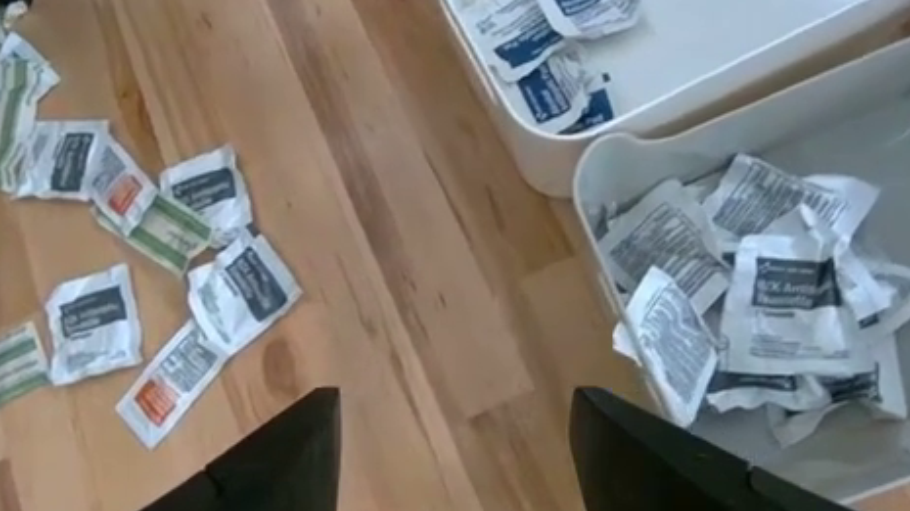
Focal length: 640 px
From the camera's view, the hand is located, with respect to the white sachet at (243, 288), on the right.
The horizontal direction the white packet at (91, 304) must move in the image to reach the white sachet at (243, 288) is right.
